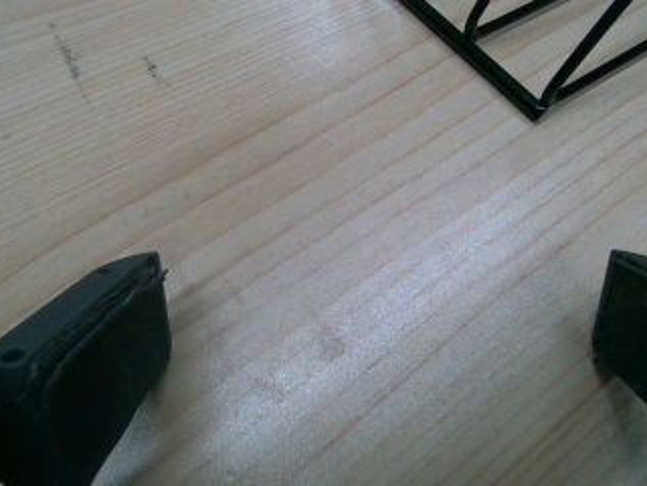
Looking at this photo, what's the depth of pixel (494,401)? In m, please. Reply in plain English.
It's about 0.092 m away.
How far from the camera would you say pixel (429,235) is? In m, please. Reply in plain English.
0.109 m.
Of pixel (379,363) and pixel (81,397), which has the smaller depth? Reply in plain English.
Pixel (81,397) is nearer the lens.
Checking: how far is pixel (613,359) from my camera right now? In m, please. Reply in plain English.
Pixel (613,359) sits about 0.082 m away.
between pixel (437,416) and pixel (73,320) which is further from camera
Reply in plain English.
pixel (437,416)
